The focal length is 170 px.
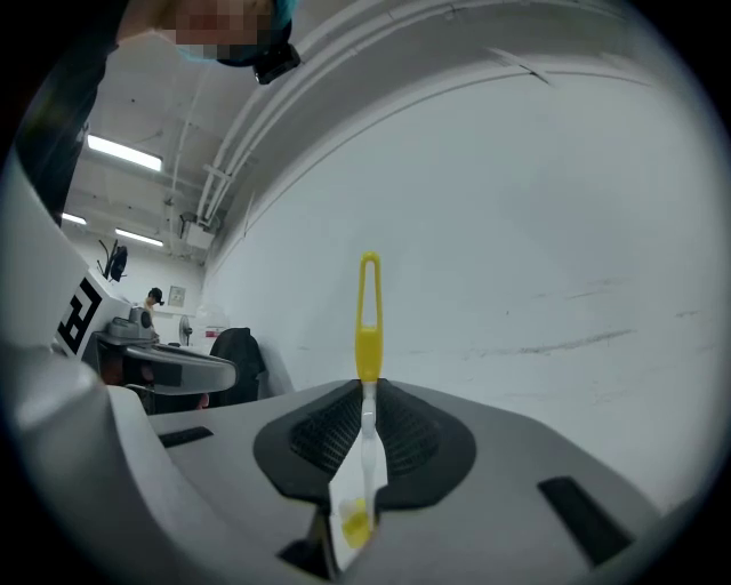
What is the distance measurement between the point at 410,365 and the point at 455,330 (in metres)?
0.149

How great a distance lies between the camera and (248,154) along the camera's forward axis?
4.110 feet

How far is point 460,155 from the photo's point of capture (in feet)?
1.475

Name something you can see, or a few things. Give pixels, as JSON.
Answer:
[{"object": "brush", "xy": [369, 309]}]

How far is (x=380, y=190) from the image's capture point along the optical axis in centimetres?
61.3

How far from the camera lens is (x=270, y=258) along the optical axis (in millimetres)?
1061

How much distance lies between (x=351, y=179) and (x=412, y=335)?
737 millimetres

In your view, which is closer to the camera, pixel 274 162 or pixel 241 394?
pixel 241 394

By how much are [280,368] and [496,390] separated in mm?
896

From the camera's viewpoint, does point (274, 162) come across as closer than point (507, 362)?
No

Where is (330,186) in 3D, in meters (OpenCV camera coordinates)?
(-0.204, -0.562, 0.815)

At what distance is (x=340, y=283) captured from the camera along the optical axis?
0.639 meters

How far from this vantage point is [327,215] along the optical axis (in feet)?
2.542

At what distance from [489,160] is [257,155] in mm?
2937

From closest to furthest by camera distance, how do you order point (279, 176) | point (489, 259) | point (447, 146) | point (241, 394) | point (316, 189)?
point (489, 259)
point (447, 146)
point (241, 394)
point (316, 189)
point (279, 176)

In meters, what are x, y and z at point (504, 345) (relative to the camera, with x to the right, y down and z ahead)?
(0.305, 0.118, 0.324)

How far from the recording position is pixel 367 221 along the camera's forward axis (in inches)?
24.52

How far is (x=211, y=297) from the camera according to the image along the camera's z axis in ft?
7.764
